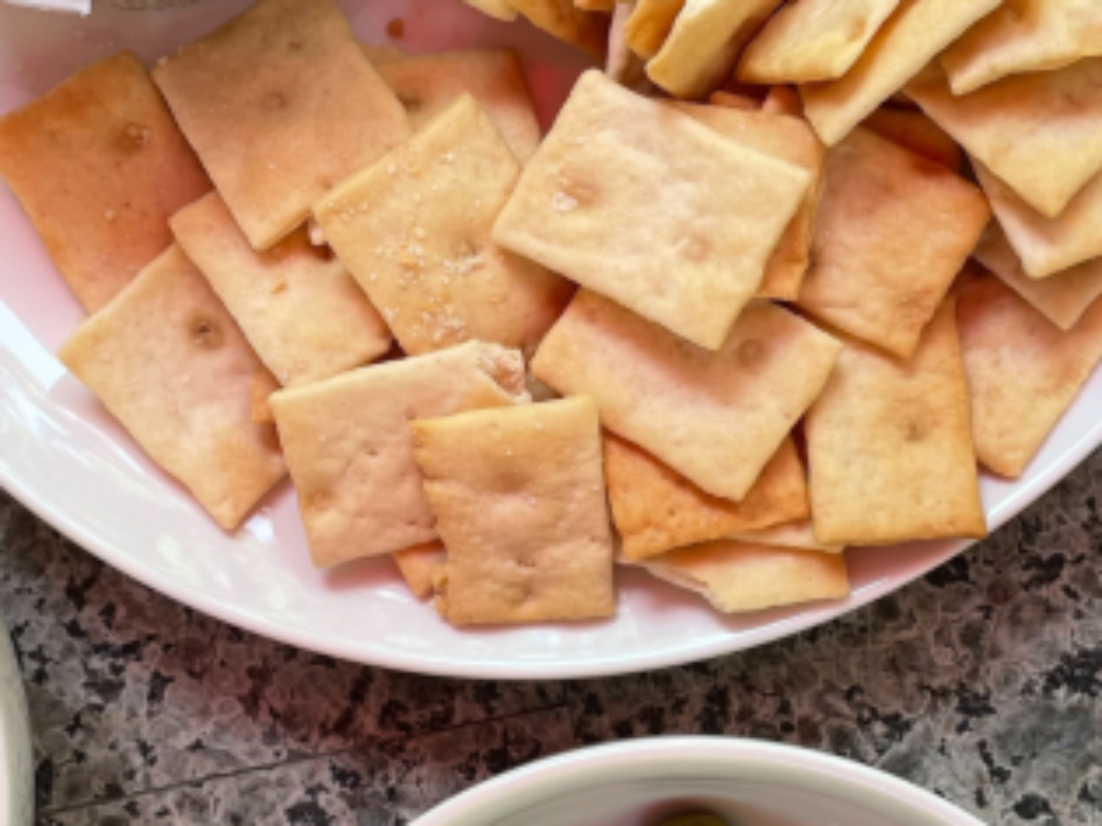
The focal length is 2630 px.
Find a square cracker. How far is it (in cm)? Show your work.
Pixel: (652, 208)
Endpoints: (530, 162), (767, 253)
Apparent size = √((767 − 530)² + (253 − 162)²) = 254 px
Physical size ≈ 4.0 cm
Depth = focal length × physical size ÷ apparent size = 2630 × 4.0 ÷ 254 = 41.4 cm
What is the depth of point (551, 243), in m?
0.42
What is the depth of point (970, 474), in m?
0.41
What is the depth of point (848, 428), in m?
0.42
